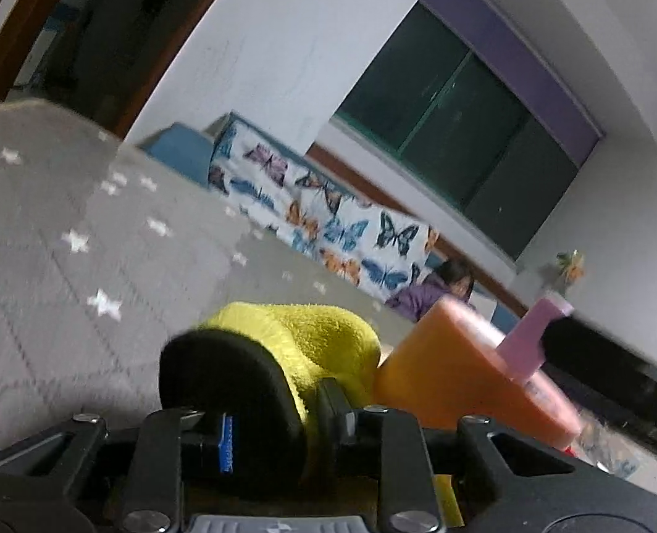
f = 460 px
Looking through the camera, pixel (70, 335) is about 21 cm away.
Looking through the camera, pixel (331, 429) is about 11 cm away.
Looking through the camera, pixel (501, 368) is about 15 cm away.
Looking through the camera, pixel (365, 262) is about 211 cm away.
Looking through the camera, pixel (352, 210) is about 206 cm away.
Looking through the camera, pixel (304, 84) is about 203 cm away.
